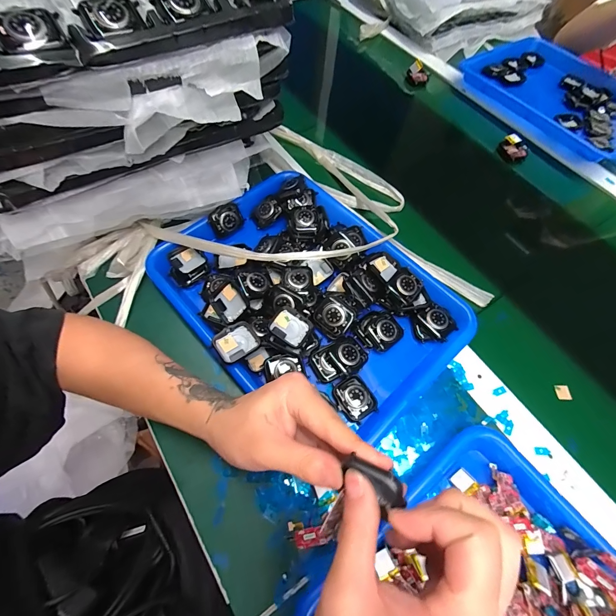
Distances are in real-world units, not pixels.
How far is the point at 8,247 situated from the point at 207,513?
1.108ft

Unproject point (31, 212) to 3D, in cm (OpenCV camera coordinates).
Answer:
(-27.0, -9.3, 31.1)

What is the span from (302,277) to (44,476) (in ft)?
2.537

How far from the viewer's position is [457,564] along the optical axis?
5.53 inches

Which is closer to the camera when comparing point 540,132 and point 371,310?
point 371,310

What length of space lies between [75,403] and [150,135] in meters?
0.686

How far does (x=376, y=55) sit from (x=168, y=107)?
669mm

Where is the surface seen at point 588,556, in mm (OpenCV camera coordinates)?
(239, 212, 272)

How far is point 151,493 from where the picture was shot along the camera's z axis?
1.296ft

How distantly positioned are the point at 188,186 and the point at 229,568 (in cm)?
39.3

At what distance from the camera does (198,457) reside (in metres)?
0.311

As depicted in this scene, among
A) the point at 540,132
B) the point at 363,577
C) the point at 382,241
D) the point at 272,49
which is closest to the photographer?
the point at 363,577

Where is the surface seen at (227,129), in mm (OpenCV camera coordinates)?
(-88, -196, 351)

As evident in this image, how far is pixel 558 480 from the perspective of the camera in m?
0.318

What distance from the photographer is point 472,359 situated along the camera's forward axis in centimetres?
37.0

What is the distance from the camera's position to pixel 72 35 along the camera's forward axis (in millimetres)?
249

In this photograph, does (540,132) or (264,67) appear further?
(540,132)

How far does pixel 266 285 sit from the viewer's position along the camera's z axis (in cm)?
37.6

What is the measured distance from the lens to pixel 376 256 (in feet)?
1.310

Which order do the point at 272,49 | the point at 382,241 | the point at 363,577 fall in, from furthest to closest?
the point at 382,241
the point at 272,49
the point at 363,577

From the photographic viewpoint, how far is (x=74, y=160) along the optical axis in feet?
0.975

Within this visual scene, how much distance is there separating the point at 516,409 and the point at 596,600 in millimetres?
154

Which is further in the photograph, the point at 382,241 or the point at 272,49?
the point at 382,241
